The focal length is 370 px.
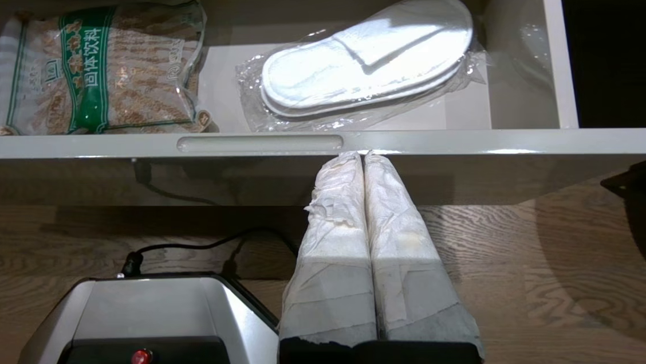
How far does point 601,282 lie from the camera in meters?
0.772

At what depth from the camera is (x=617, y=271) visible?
777 mm

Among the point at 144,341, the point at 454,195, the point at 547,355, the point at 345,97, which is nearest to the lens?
the point at 454,195

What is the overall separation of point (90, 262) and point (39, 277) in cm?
12.6

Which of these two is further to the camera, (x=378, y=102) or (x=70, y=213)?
(x=70, y=213)

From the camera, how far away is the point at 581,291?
769 mm

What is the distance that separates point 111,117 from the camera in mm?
466

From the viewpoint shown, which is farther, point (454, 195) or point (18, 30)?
point (18, 30)

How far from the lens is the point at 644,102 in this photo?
84.0 centimetres

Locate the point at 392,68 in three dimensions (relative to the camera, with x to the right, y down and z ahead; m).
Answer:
(0.084, -0.136, 0.446)

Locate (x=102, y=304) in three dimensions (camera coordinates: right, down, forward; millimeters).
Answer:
(-356, 198, 601)

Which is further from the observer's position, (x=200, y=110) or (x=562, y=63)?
(x=200, y=110)

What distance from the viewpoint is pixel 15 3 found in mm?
557

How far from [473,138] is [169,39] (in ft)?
1.414

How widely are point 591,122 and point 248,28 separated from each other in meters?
0.797

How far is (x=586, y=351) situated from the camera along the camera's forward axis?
29.49 inches

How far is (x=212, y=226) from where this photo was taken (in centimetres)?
86.8

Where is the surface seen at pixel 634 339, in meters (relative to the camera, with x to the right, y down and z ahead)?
(0.655, 0.330, 0.755)

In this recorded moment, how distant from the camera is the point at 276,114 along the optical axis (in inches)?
18.75

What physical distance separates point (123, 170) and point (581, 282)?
2.903ft

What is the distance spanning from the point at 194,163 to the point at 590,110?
3.058 feet

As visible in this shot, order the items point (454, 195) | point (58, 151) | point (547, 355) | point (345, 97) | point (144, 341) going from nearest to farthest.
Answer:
point (58, 151)
point (454, 195)
point (345, 97)
point (144, 341)
point (547, 355)

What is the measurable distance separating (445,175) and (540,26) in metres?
0.176
